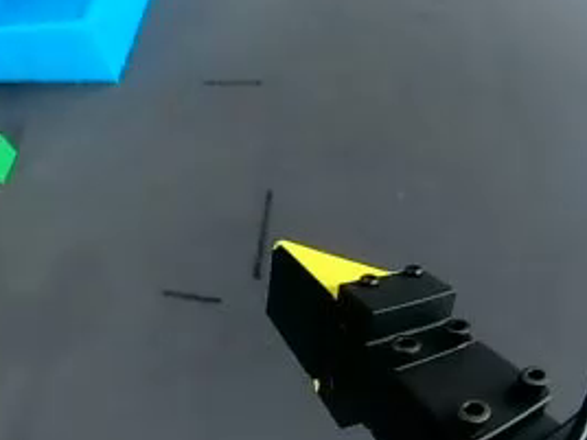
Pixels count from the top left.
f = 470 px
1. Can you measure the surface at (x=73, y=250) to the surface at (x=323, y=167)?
17.4 cm
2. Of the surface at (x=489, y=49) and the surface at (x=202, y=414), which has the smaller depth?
the surface at (x=202, y=414)
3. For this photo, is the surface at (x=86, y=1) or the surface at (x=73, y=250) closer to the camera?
the surface at (x=73, y=250)
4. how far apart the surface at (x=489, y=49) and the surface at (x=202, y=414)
31.9 cm
